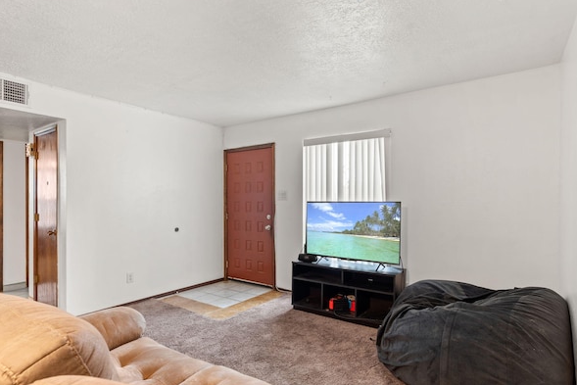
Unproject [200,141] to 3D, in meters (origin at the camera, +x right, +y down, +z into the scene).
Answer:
(-1.32, -0.76, 4.99)

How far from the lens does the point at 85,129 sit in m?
3.72

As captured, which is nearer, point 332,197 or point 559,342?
point 559,342

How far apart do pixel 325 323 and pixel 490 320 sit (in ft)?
5.63

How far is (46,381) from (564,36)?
3.32 meters

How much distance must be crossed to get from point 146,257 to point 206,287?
1.02 m

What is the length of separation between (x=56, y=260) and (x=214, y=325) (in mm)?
1923

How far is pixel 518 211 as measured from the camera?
2.99 metres

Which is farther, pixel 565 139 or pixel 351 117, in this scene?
pixel 351 117

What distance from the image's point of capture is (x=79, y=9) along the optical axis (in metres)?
2.01

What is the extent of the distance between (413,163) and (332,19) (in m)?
1.98

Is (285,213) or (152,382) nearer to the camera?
(152,382)

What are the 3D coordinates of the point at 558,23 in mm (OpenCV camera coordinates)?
(1779, -1115, 2152)

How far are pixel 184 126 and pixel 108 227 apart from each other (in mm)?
1713

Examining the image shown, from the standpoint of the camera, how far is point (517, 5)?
1.96 meters

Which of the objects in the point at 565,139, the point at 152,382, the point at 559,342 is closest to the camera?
the point at 152,382

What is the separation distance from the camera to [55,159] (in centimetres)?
372

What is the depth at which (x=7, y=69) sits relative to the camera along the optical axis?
2919mm

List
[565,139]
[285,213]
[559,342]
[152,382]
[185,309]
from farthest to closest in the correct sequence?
1. [285,213]
2. [185,309]
3. [565,139]
4. [559,342]
5. [152,382]

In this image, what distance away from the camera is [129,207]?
414 cm

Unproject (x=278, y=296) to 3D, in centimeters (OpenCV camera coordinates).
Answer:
(-13, 137, 441)

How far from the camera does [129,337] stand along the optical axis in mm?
1927

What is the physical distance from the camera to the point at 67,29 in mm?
2249
